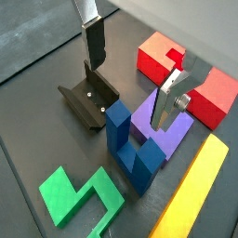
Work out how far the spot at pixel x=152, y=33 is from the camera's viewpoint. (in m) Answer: About 0.497 metres
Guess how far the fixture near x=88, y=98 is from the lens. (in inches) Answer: About 14.2 inches
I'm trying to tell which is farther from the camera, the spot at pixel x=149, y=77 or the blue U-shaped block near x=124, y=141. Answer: The spot at pixel x=149, y=77
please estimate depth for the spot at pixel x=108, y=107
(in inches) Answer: About 13.8 inches
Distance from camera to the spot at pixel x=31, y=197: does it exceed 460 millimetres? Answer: No
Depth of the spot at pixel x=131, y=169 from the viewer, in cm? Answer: About 25.5 centimetres
